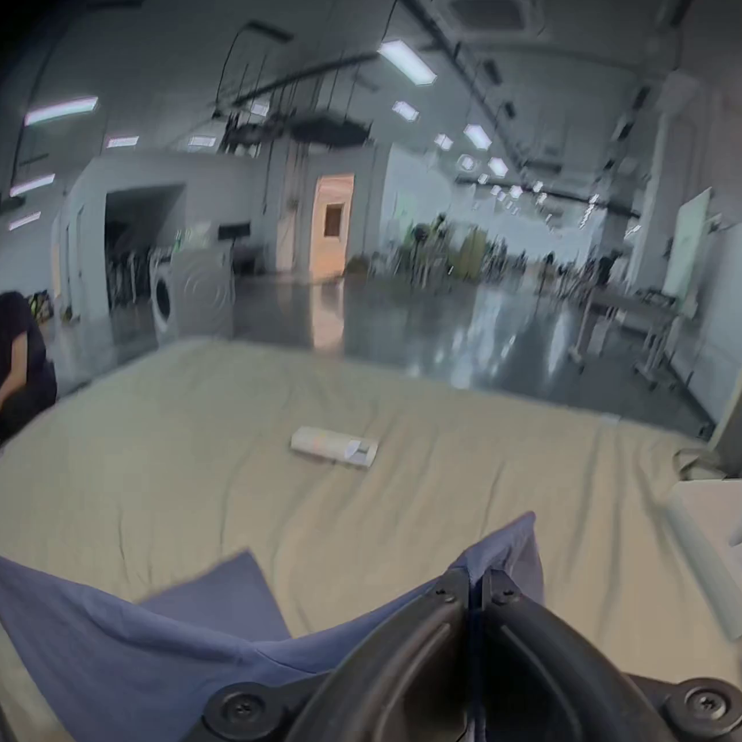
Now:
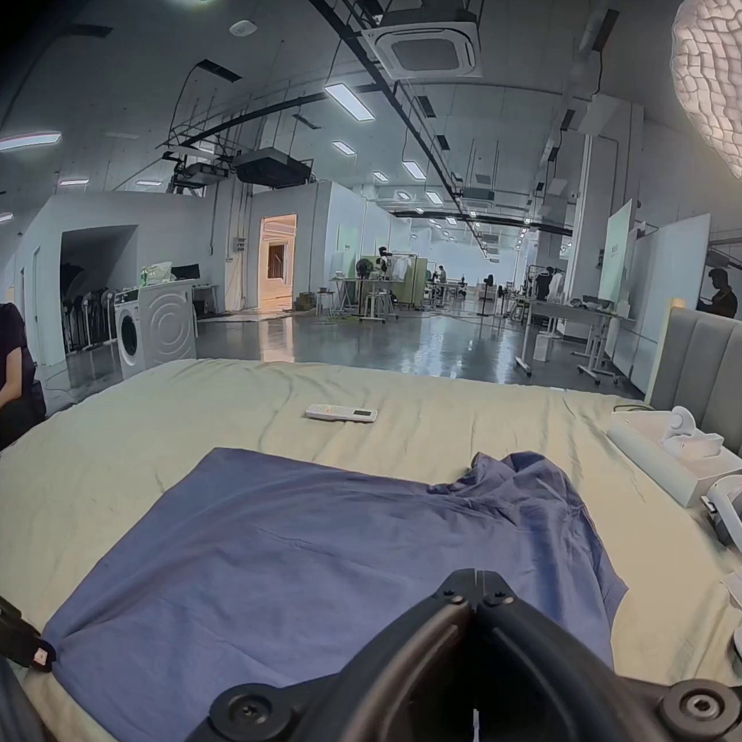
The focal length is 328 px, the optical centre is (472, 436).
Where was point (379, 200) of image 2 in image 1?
[441, 166]
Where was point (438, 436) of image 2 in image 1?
[444, 498]
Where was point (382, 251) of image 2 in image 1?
[440, 218]
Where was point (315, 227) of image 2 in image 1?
[372, 190]
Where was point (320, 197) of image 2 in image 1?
[378, 159]
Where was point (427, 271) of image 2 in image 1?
[486, 243]
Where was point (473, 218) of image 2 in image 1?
[538, 191]
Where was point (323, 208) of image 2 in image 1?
[381, 171]
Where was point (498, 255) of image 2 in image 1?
[561, 232]
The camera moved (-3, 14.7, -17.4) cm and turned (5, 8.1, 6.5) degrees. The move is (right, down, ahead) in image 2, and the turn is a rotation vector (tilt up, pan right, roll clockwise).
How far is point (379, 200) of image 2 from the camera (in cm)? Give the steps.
In image 1: (441, 166)
Lens distortion: too large to triangulate
Depth by eye ≈ 597.8 cm
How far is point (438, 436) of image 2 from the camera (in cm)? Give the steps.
In image 1: (444, 498)
Lens distortion: small
Corrected for the turn = (444, 498) rotated by (-5, -8.1, -6.5) degrees = (405, 535)
Disparity in y = 535 - 436 = 99 px
Pixels from centre = 535 - 436 = 99 px
Depth = (focal length × move down - pixels from centre × move ahead) / disparity = (328 × 14.7 - 99 × (-17.4)) / 99 = (4821.6 - (-1722.6)) / 99 = 6544.2 / 99 = 66.1 cm
